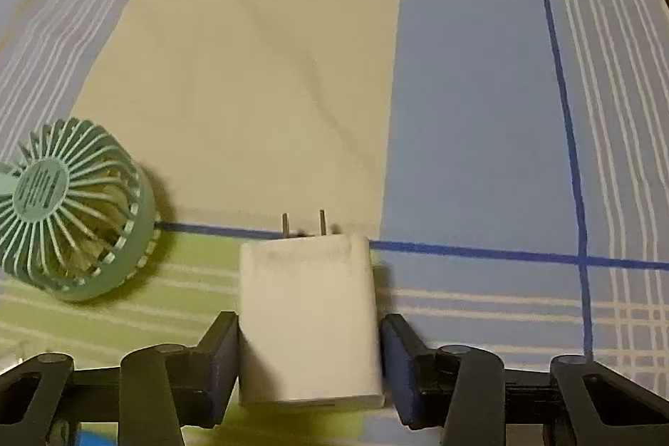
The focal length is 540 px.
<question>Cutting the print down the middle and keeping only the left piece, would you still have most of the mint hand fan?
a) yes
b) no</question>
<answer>a)</answer>
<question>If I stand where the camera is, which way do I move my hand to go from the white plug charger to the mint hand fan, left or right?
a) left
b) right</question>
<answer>a)</answer>
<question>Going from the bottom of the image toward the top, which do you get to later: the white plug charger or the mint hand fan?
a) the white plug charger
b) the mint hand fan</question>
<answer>b)</answer>
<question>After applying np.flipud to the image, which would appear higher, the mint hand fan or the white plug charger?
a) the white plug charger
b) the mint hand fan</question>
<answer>a)</answer>
